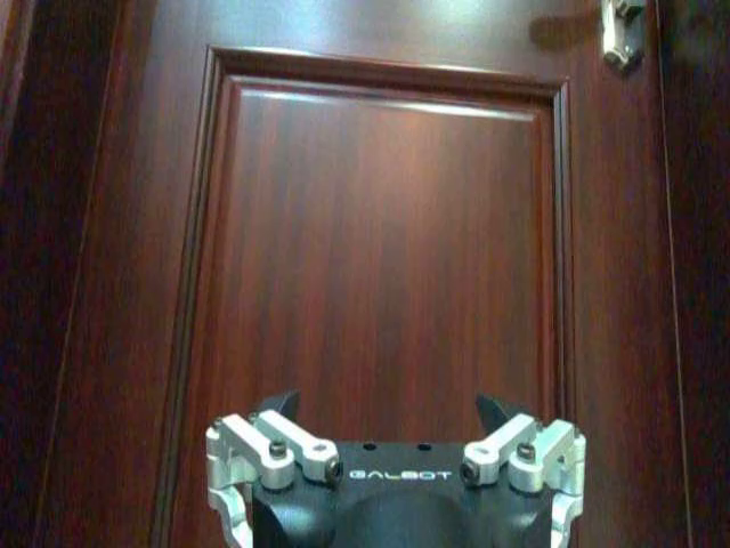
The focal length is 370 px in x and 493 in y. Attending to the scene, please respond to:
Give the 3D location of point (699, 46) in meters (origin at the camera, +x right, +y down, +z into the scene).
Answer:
(0.371, -0.197, 0.418)

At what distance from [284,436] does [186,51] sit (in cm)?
45.8

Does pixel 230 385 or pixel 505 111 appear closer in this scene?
pixel 230 385

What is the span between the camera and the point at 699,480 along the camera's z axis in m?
0.379

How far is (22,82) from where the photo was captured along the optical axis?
0.342 metres

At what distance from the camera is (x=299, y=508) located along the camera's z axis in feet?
0.372

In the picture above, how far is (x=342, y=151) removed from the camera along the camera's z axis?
17.63 inches

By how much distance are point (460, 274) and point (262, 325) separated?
0.228m

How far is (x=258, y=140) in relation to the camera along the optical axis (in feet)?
1.467

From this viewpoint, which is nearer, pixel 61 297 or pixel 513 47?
pixel 61 297

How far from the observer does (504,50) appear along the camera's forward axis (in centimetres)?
47.2

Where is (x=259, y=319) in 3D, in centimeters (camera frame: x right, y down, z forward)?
(-12.4, 3.3, 41.6)

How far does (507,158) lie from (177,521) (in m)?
0.478

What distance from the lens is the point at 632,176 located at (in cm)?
44.9

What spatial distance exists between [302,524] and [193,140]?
423 mm

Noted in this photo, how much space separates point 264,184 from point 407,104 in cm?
19.0

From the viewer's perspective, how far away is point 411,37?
473 millimetres

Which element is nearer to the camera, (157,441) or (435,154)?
(157,441)

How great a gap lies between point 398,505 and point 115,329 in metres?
0.414

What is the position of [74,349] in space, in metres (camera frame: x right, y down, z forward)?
(-0.319, 0.056, 0.399)

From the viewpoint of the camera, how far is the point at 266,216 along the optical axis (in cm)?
43.3
